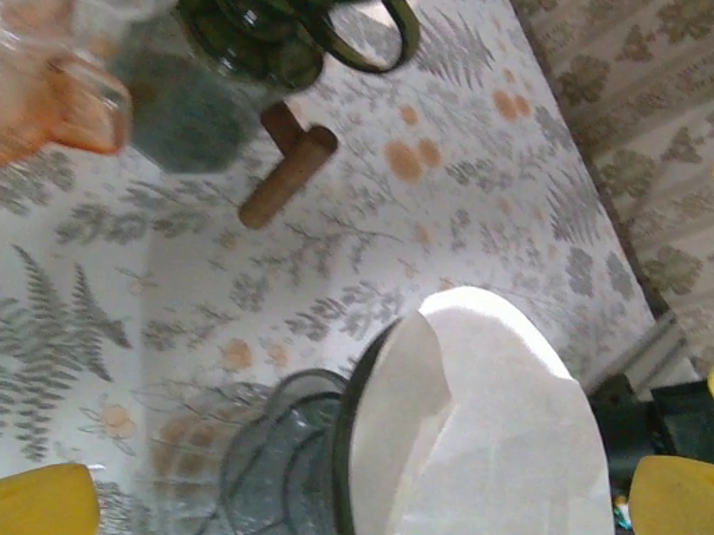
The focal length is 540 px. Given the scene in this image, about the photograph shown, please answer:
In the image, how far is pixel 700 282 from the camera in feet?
2.26

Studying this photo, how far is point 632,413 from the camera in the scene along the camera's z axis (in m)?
0.45

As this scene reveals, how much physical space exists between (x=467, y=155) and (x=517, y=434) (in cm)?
38.8

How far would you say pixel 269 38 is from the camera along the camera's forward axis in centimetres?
26.1

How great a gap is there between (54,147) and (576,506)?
291mm

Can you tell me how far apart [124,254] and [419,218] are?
24.4cm

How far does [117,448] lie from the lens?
0.25 m

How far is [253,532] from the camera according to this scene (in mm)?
176

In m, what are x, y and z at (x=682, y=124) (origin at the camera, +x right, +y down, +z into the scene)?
(0.399, -0.176, 0.666)

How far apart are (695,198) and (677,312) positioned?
15.2cm

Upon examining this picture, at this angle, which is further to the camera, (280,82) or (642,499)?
(280,82)

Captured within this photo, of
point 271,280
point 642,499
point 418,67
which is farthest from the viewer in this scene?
point 418,67

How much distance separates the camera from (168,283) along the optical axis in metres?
0.30

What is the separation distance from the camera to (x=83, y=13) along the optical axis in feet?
0.70

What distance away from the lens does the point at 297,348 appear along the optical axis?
33.3 cm

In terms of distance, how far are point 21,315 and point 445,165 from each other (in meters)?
0.37

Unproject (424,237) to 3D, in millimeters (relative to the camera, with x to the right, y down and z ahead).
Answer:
(56, -24, 447)

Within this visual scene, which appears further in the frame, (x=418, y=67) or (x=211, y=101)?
(x=418, y=67)

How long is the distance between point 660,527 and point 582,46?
774mm

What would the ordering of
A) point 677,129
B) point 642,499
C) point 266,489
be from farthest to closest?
point 677,129 → point 266,489 → point 642,499

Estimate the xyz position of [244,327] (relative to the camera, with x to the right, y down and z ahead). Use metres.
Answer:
(-0.066, 0.036, 0.316)

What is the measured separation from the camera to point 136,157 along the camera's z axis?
31.0 centimetres

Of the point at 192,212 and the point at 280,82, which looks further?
the point at 192,212
